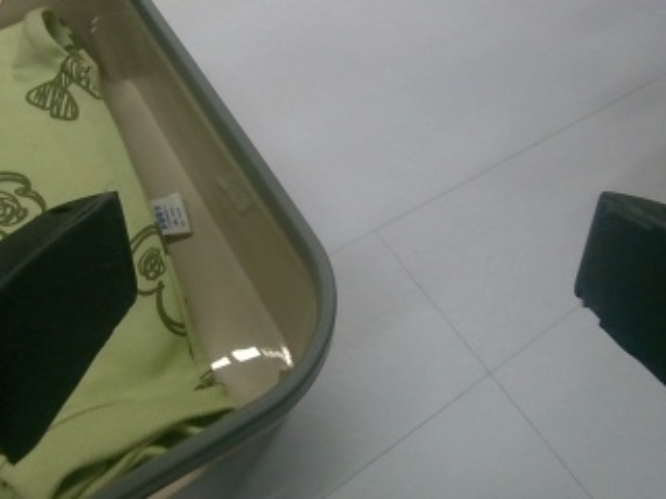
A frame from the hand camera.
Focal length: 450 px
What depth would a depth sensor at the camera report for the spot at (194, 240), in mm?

226 mm

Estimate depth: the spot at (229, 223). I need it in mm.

219 mm

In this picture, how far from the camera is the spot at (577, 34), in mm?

355 mm

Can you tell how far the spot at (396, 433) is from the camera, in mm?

192 mm

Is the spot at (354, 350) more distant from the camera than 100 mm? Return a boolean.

true

